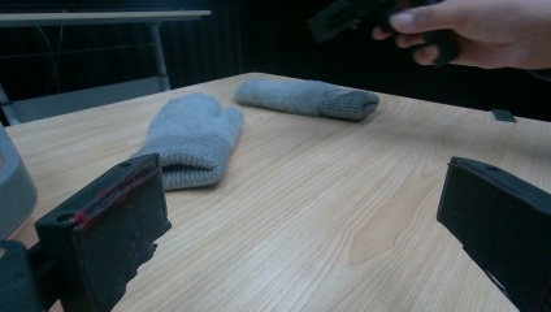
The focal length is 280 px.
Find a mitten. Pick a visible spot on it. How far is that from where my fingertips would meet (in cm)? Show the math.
Where the fingertips would meet: pixel (299, 174), depth ~ 11.4 cm
Mitten: pixel (308, 98), depth ~ 39.3 cm
Forward = object depth - fingertip depth = 39.3 - 11.4 = 27.9 cm
Right of the fingertips ~ 3.6 cm
Down from the fingertips ~ -8.8 cm
Total distance = sqrt(forward**2 + right**2 + down**2) = sqrt(27.9**2 + 3.6**2 + (-8.8)**2) = 29.5 cm
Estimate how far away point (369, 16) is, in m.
0.308
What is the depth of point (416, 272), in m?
0.161
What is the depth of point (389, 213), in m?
0.208
